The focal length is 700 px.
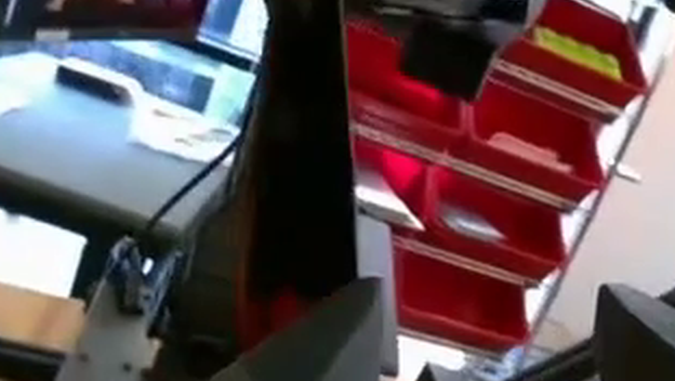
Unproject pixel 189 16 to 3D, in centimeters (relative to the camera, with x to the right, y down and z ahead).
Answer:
(-25.4, -30.6, 126.8)

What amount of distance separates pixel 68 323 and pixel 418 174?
6.685 ft

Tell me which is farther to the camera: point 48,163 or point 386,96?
point 386,96

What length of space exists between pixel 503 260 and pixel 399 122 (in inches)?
26.33

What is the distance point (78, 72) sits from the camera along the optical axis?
1366 millimetres

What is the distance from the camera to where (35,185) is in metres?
0.886

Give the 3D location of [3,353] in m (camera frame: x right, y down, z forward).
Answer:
(-0.227, 0.112, 0.511)

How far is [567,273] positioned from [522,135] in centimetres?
62.9

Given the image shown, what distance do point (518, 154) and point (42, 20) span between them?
5.829 feet

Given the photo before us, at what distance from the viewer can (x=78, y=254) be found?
37.58 inches

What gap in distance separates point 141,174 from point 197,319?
2.069 ft

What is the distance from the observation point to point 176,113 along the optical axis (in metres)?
1.386

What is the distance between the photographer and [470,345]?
103.61 inches

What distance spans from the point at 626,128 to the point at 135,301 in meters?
2.303

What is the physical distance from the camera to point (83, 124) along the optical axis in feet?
3.720

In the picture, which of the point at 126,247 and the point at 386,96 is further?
the point at 386,96

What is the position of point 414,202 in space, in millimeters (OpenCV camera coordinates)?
(287, 43, 2546)

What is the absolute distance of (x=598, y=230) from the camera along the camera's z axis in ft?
8.574

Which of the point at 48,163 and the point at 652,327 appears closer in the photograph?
the point at 652,327

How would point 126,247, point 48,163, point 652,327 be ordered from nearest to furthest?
point 652,327
point 126,247
point 48,163

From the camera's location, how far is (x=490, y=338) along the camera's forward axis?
8.607ft

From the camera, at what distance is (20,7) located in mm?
822

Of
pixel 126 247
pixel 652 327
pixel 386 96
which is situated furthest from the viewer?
pixel 386 96
